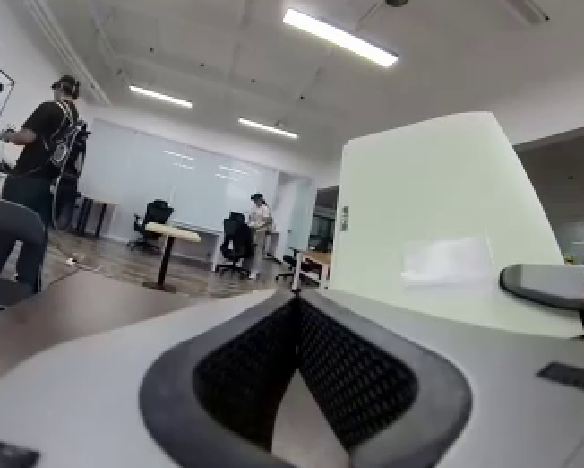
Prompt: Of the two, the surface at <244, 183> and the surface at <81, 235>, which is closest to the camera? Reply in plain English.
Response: The surface at <81, 235>, I think.

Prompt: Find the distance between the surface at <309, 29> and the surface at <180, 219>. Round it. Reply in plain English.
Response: Roughly 444 cm in a straight line.

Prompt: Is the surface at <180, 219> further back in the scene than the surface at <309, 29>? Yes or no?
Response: yes

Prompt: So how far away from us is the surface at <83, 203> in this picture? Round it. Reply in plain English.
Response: The camera is 448 cm from the surface at <83, 203>.

